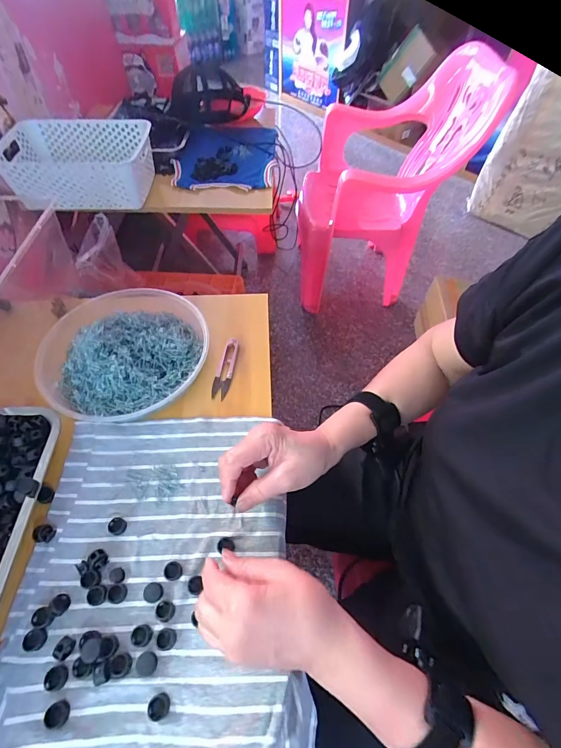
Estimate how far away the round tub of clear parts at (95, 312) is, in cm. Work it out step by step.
Edges: (35, 355), (208, 354)
Actual size ~ 23.7 cm
Size in the image = sqrt((208 - 35)**2 + (355 - 354)**2) = 173 px
Focal length ~ 350 px
Distance from the camera = focal length * actual size / size in the image = 350 * 23.7 / 173 = 47.9 cm
